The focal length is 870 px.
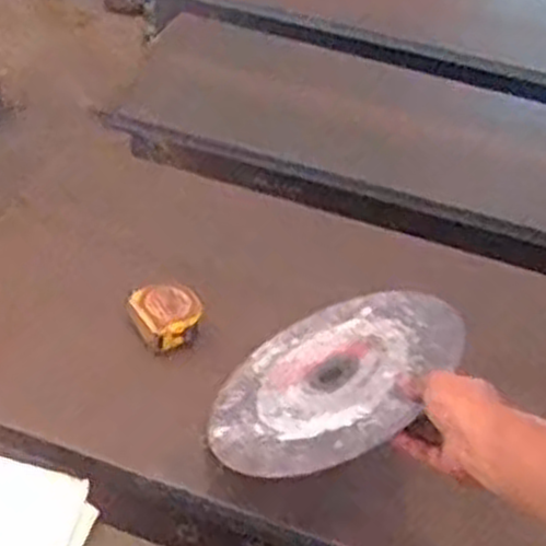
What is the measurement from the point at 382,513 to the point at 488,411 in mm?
214

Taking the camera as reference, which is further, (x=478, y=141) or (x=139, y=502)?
(x=478, y=141)

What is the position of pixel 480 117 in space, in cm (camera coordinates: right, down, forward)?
(33.3, -25.1, 141.1)

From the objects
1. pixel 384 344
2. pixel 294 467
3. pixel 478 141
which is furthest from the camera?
pixel 478 141

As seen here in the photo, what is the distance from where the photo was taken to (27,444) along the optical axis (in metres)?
0.829

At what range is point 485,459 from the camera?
0.617 metres

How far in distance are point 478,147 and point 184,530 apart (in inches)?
33.96

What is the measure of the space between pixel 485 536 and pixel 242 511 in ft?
0.700

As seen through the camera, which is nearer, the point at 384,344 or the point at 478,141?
the point at 384,344

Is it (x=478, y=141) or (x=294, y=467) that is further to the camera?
(x=478, y=141)

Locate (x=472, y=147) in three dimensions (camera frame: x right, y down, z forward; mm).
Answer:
(319, -204, 1418)

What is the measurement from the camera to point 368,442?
2.420 ft

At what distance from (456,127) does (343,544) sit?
81.2cm

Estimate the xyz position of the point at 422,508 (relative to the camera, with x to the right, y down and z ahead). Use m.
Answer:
(0.132, 0.207, 0.810)

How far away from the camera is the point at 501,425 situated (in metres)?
0.620

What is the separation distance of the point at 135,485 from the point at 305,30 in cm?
114.4

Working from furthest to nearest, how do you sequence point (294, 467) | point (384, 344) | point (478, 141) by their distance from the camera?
point (478, 141), point (384, 344), point (294, 467)

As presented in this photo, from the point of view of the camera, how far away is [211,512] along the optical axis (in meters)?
0.796

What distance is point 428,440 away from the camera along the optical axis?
28.61 inches

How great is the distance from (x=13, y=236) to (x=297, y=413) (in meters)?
0.447

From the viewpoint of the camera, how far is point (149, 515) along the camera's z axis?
31.24 inches

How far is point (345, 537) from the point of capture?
2.666 ft

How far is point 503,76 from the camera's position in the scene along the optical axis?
1589 millimetres
